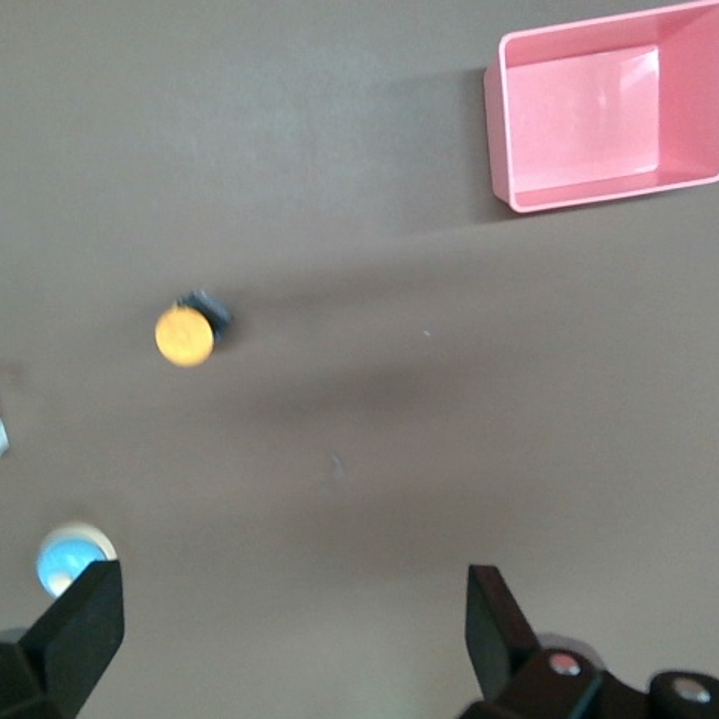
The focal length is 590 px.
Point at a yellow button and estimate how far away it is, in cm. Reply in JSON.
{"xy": [185, 334], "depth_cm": 40.2}
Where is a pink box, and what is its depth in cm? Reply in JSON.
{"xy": [610, 106], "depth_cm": 43.6}
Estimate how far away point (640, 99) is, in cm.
43.5
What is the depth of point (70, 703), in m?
0.12
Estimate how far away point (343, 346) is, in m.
0.49
